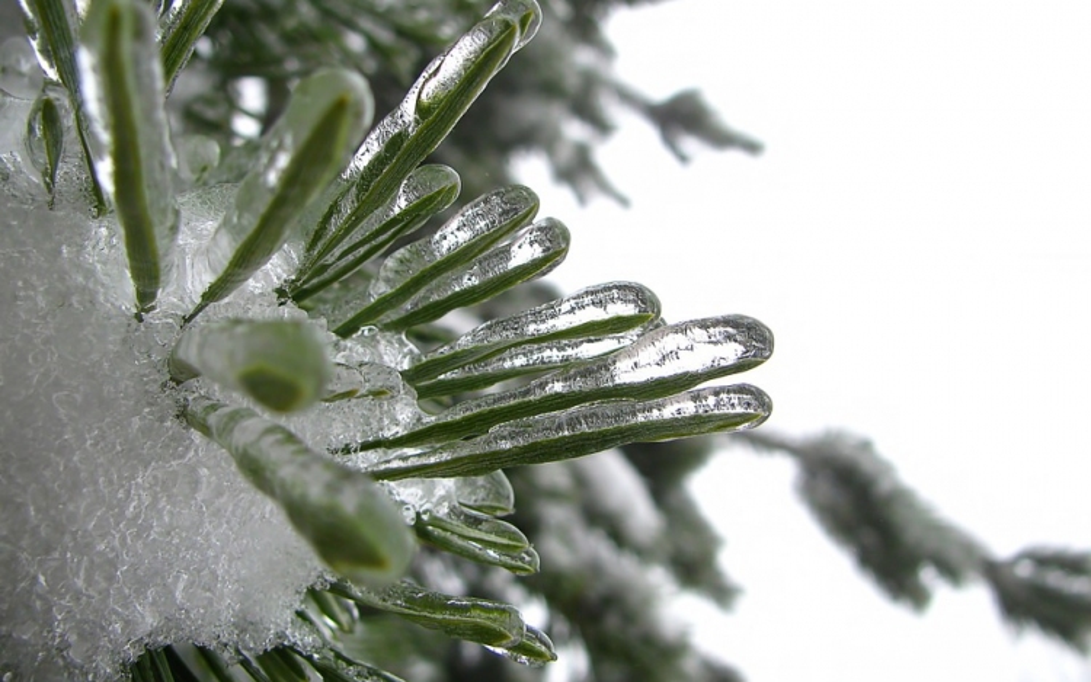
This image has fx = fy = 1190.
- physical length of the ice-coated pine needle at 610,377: 1 inch.
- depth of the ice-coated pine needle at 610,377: 3 inches.
